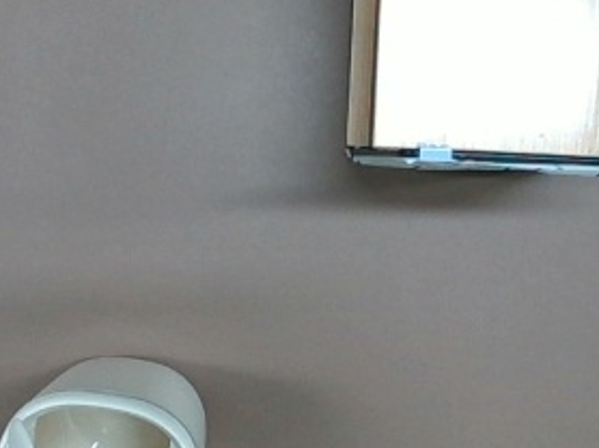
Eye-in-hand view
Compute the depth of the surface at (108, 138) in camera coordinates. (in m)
~0.640 m
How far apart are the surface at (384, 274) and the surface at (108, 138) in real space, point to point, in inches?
~9.4 in
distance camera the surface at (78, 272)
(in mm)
~647 mm
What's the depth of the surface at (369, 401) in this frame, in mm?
~665 mm
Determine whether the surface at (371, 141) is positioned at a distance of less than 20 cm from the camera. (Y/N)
N
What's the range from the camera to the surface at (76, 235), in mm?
~645 mm
